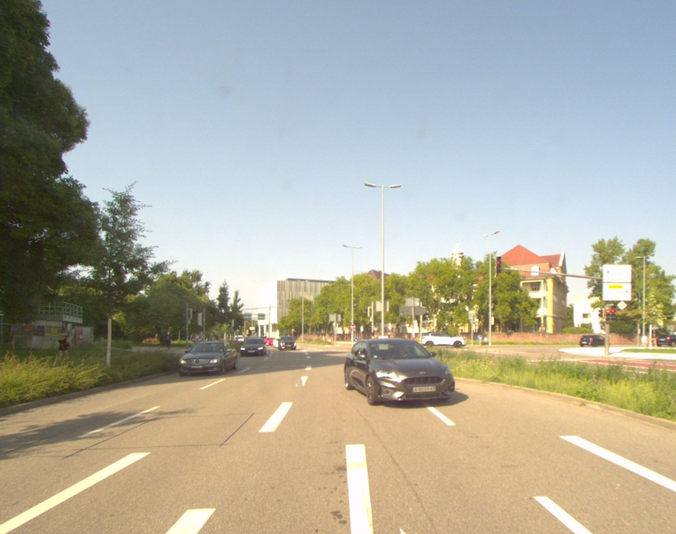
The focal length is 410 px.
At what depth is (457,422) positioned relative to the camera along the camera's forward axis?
22.9ft

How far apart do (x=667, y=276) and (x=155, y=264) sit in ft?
297

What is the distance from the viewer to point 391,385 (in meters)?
8.68

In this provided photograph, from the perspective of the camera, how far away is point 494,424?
21.9 feet

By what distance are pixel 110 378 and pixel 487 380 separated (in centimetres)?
1176

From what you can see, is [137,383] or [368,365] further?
[137,383]

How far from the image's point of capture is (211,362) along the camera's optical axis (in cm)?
1624

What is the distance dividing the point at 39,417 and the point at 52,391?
5.38 feet

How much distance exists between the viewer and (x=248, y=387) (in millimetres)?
13106

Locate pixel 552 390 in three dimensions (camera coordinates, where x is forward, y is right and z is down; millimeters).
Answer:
(8650, 4934, 2786)

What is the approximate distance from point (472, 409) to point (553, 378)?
2.76 meters

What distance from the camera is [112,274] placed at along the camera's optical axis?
1503 cm

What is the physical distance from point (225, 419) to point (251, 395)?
323cm

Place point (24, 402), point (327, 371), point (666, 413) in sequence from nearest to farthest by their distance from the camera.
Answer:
point (666, 413) → point (24, 402) → point (327, 371)

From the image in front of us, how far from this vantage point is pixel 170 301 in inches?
1989

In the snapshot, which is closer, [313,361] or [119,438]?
[119,438]

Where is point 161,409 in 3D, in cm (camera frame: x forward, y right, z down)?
(957, -423, 344)

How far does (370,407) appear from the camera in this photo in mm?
8671

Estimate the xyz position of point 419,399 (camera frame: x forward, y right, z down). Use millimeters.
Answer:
(9471, 2041, 3255)

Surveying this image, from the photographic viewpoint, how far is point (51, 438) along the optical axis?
23.0 feet

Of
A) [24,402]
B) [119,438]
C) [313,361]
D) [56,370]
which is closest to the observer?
[119,438]

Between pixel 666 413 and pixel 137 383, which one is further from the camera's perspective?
pixel 137 383

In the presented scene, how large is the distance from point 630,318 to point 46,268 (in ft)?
297
